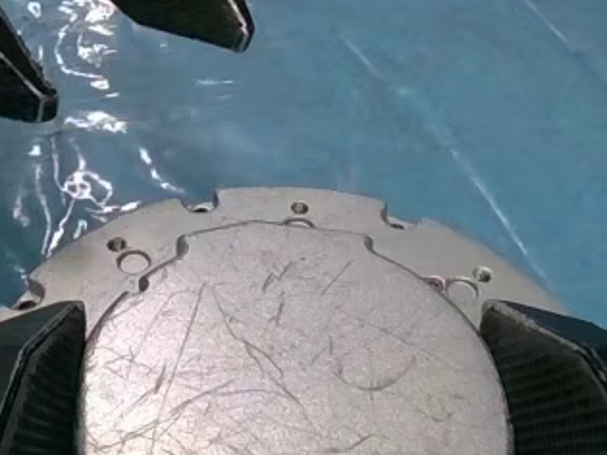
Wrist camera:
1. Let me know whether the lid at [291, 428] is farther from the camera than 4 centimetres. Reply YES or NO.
YES
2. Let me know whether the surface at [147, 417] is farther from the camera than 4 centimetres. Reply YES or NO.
YES
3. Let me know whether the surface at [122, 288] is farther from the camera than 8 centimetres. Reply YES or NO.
YES
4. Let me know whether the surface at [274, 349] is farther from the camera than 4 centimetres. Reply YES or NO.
YES
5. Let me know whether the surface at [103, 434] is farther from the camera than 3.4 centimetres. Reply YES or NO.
YES
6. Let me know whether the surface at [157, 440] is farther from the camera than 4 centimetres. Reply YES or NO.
YES
